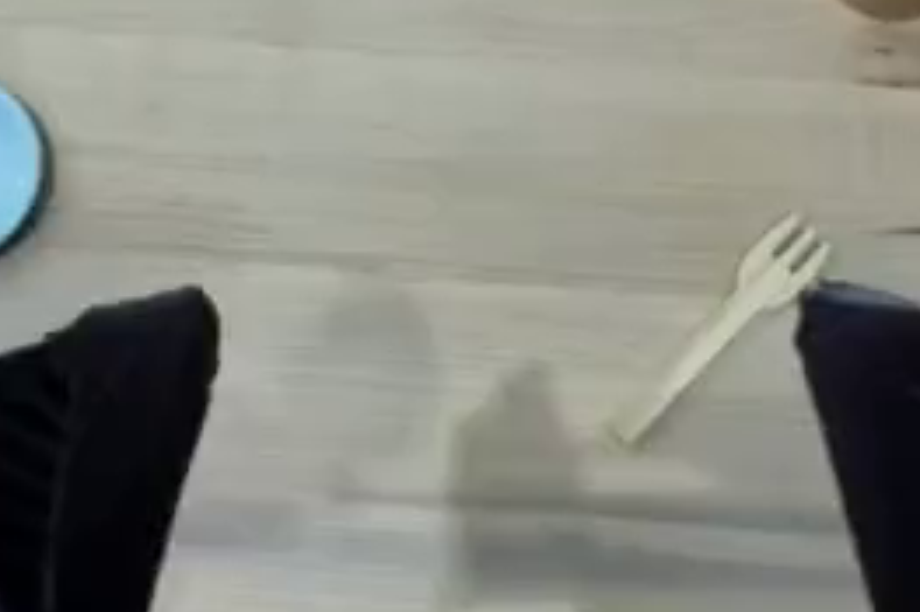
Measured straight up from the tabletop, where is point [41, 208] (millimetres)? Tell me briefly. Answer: Its height is 0 millimeters.
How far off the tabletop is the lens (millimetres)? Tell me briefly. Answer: It's 507 millimeters up.
